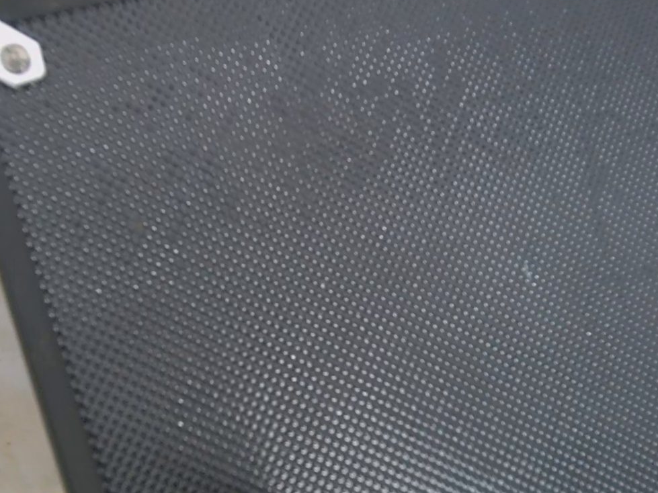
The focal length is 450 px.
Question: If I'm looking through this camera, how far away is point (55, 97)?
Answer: 3.7 in

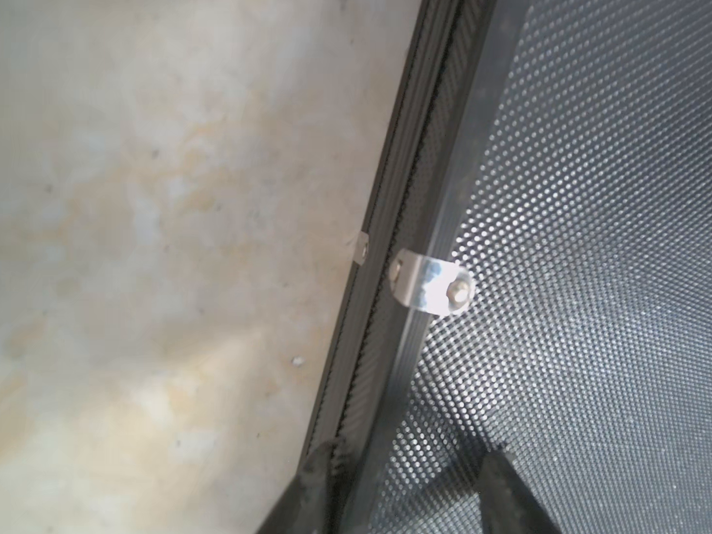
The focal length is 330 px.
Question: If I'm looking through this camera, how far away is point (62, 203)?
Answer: 4.1 in

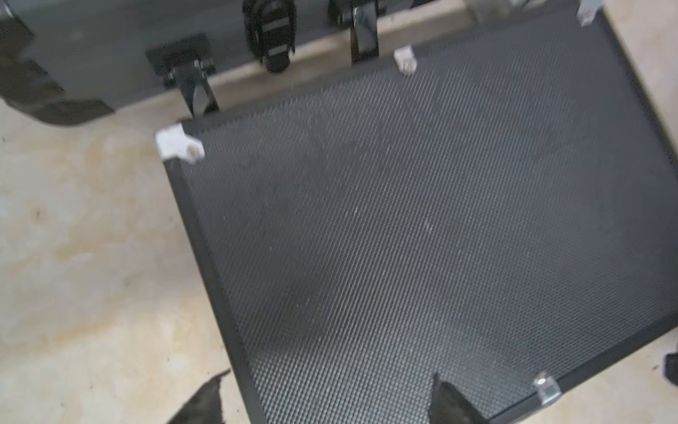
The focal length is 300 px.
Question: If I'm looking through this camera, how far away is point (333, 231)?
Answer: 6.2 in

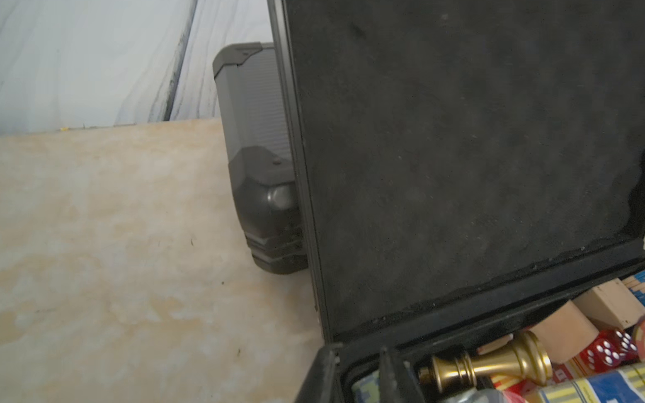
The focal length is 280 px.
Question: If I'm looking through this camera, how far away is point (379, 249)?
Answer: 6.3 in

